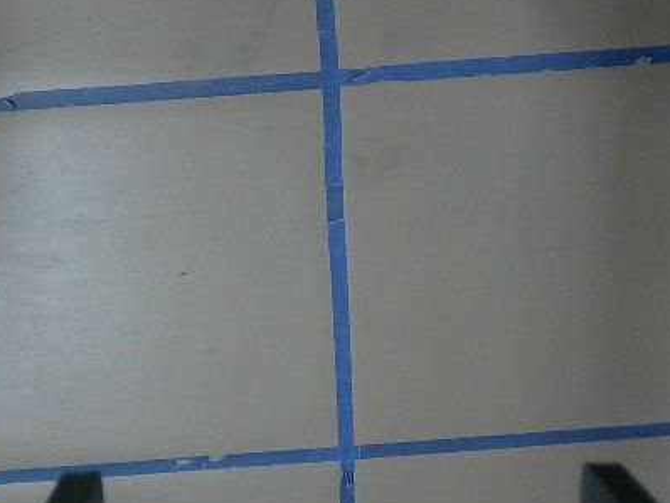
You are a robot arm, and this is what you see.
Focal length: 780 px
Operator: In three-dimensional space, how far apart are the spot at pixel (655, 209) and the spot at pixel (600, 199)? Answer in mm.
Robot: 35
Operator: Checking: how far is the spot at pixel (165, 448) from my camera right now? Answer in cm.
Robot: 50
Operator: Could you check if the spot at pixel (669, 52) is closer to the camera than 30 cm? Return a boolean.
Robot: false
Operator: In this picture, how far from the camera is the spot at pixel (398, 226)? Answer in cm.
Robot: 46
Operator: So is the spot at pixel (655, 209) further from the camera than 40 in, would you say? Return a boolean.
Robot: false
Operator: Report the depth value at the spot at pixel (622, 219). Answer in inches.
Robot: 19
